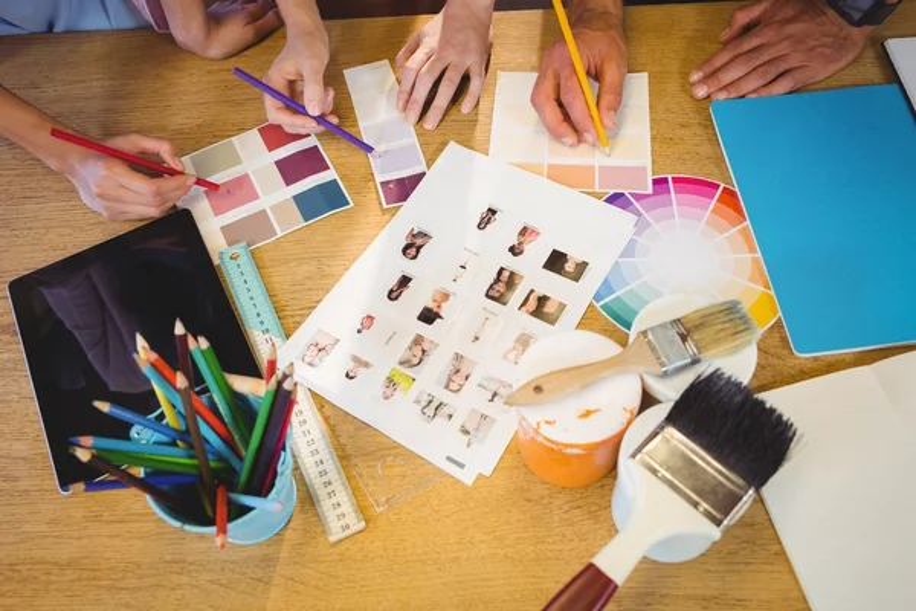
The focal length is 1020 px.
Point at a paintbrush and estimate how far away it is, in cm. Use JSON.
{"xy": [652, 352], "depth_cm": 83.9}
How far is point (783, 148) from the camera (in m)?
1.05
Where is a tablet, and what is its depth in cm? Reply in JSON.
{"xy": [109, 321], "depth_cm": 99.3}
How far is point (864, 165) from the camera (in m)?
1.03
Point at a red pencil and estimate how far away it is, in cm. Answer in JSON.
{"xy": [125, 156], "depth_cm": 103.5}
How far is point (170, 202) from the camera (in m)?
1.06
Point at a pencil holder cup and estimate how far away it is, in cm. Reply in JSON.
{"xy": [254, 517], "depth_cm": 83.1}
